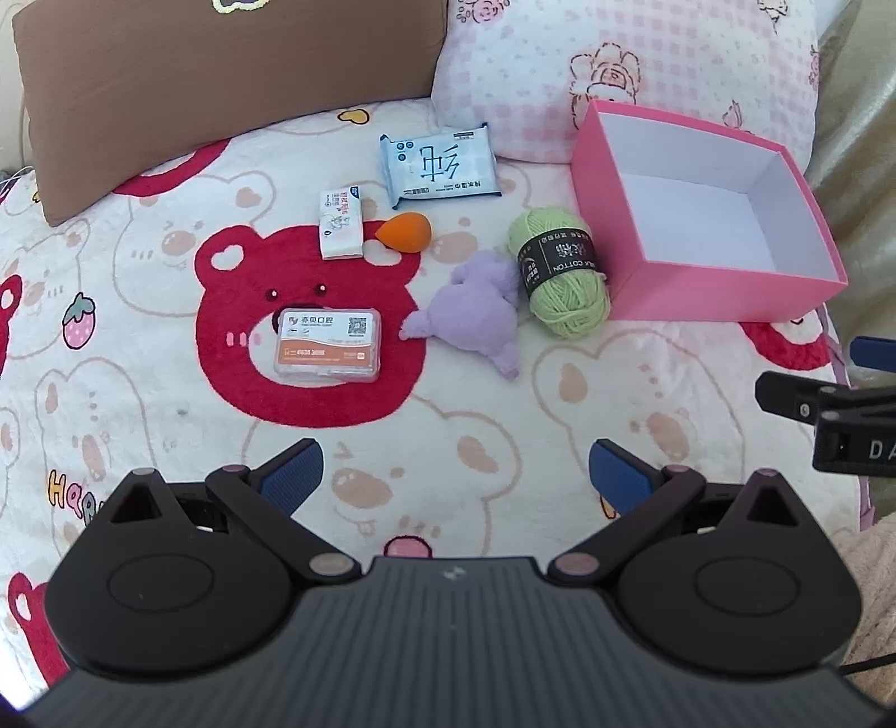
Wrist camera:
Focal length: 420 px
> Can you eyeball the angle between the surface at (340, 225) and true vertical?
~83°
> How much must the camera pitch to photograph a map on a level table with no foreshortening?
~20°
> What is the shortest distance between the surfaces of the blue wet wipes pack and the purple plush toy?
~8 cm
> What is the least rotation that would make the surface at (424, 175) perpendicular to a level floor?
~56°
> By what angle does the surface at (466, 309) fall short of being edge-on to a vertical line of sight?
~81°
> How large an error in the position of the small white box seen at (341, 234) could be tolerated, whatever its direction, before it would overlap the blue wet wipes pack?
~3 cm
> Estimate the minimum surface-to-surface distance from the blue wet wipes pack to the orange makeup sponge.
~3 cm
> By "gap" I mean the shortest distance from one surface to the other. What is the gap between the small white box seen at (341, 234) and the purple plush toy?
~8 cm
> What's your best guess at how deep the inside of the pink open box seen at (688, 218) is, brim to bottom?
~10 cm
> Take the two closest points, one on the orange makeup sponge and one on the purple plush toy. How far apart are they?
~4 cm
